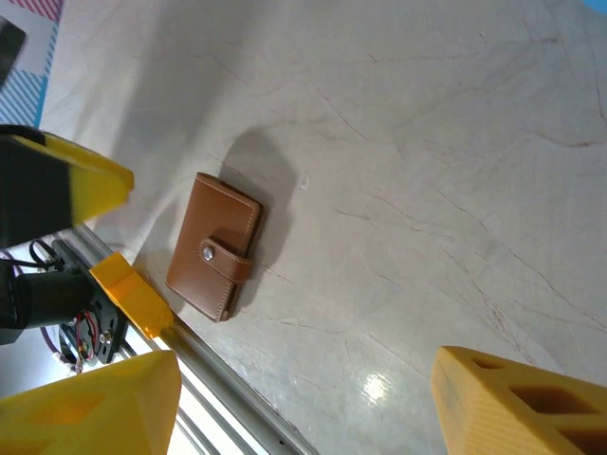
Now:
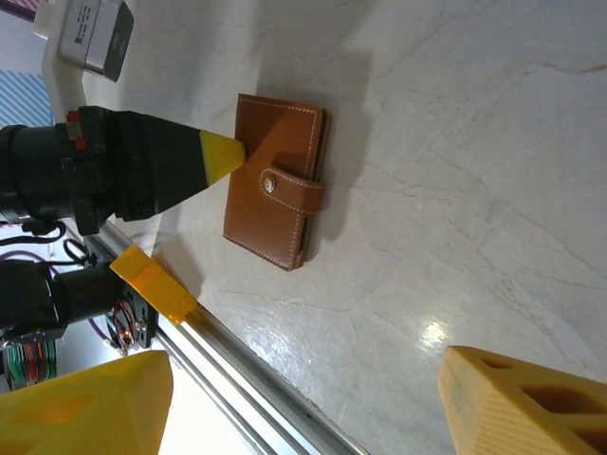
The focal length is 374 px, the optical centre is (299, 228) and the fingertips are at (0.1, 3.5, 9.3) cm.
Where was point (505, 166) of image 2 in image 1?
[503, 213]
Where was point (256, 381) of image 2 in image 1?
[229, 402]
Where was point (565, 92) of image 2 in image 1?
[557, 160]
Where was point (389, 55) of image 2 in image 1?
[410, 109]
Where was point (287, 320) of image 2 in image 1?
[277, 340]
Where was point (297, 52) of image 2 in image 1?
[324, 94]
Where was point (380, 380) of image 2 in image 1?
[368, 402]
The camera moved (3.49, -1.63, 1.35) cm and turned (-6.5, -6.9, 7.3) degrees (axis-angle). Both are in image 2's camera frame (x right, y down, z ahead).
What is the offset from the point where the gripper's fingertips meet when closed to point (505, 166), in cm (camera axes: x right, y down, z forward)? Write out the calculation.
In image 1: (503, 213)
Lens distortion: small
Corrected for the turn = (503, 213) rotated by (6.5, 6.9, -7.3) degrees = (563, 136)
Shift in x = 563 − 505 = 58 px
Pixels from centre = 563 − 299 = 264 px
Depth = (focal length × move right − pixels from centre × move ahead) ÷ shift = (374 × 3.49 − 264 × 1.35) ÷ 58 = (1305.26 − 356.4) ÷ 58 = 948.86 ÷ 58 = 16.4 cm
Right of the camera = (x − centre x) × depth ÷ focal length = (505 − 299) × 16.4 ÷ 374 = 9.0 cm
Down from the camera = (y − centre y) × depth ÷ focal length = (166 − 228) × 16.4 ÷ 374 = -2.7 cm
Offset = (right, down, depth) − fingertips = (9.0, -2.7, 16.4) − (0.1, 3.5, 9.3) = (8.9, -6.2, 7.1) cm
If I closed now, would that point be between the fingertips? no
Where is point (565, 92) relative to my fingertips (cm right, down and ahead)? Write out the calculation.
In image 1: (557, 160)
Lens distortion: small
Corrected for the turn = (557, 160) rotated by (6.5, 6.9, -7.3) degrees = (625, 66)
Shift in x = 625 − 565 = 60 px
Pixels from centre = 625 − 299 = 326 px
Depth = (focal length × move right − pixels from centre × move ahead) ÷ shift = (374 × 3.49 − 326 × 1.35) ÷ 60 = (1305.26 − 440.1) ÷ 60 = 865.16 ÷ 60 = 14.4 cm
Right of the camera ≈ 10.4 cm
Down from the camera ≈ -5.4 cm
Offset = (right, down, depth) − fingertips = (10.4, -5.4, 14.4) − (0.1, 3.5, 9.3) = (10.3, -8.9, 5.1) cm
If I closed now, would that point be between the fingertips? no
